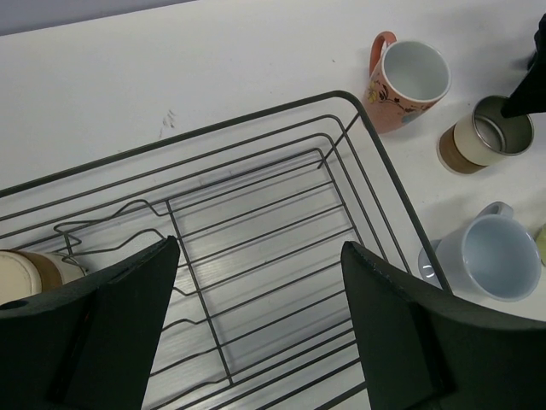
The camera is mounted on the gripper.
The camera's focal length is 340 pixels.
**Horizontally, relative to the rack at column 260, row 194, is the light blue mug at column 490, row 256 left or right in the picture?**
Right

**Hey, in this wrist-cam shot, is the light blue mug at column 490, row 256 down or up from the rack at column 260, row 194?**
Down

